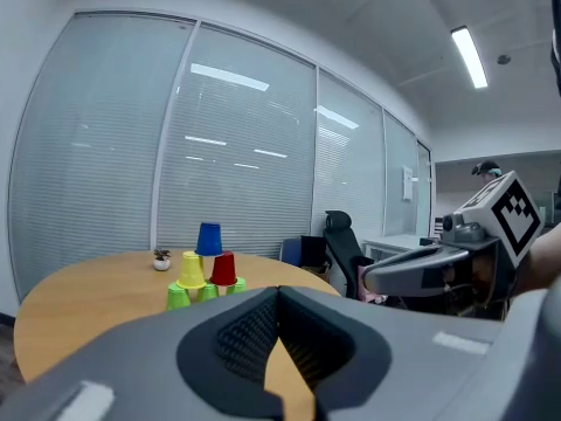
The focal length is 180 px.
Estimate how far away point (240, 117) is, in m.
1.111
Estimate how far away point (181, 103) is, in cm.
92.8
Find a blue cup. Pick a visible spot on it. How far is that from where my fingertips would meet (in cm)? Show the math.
Where the fingertips would meet: at (292, 283), depth ≈ 11.0 cm
Blue cup: at (209, 237), depth ≈ 40.0 cm
Ahead = object depth - fingertip depth = 40.0 - 11.0 = 29.0 cm
Right of the fingertips ≈ -17.6 cm
Down from the fingertips ≈ 3.0 cm
Total distance = √(ahead² + right² + down²) = √(29.0² + (-17.6)² + 3.0²) = 34.1 cm
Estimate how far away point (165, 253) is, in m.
0.595
